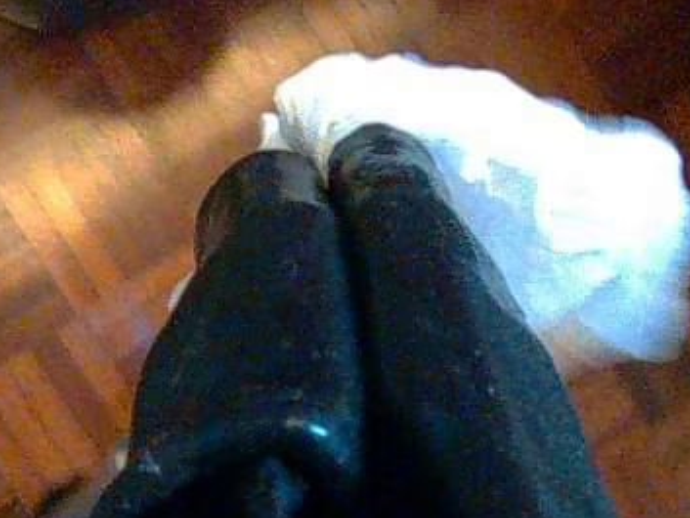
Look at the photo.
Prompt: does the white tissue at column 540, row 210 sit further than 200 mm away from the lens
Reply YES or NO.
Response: NO

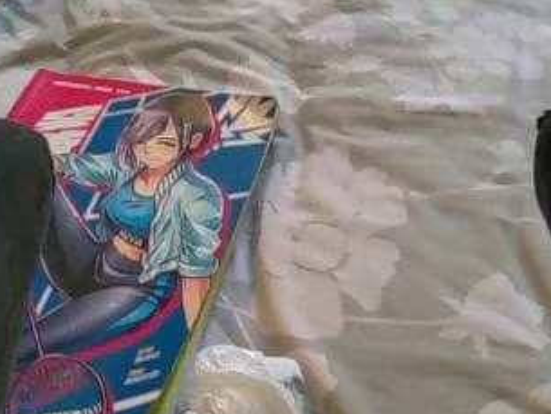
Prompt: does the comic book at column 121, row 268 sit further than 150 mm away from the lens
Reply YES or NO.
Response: YES

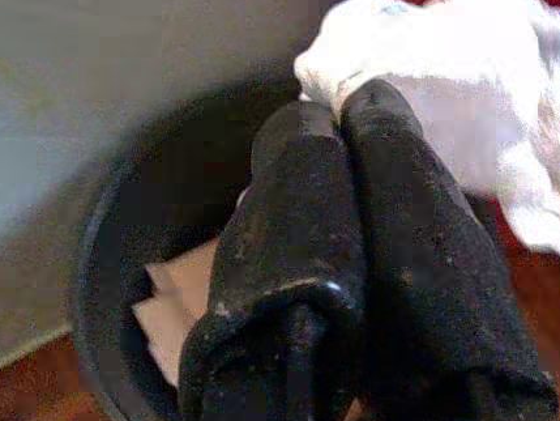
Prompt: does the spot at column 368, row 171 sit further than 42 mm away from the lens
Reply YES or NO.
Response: YES

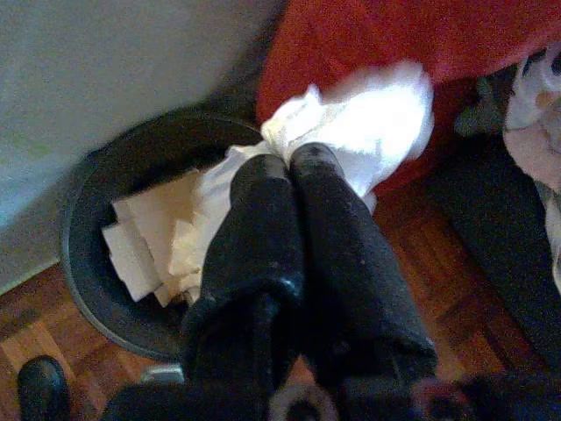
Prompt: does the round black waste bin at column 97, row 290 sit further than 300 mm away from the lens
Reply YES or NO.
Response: YES

